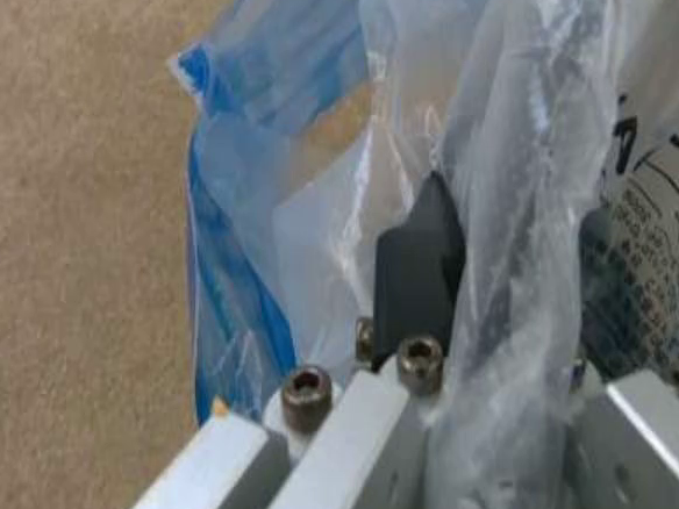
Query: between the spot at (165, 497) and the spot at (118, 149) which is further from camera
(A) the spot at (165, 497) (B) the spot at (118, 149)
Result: B
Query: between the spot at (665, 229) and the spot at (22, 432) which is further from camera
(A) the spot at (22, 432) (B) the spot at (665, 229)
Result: A
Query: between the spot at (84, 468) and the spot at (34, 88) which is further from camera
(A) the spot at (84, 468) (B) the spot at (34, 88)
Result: B
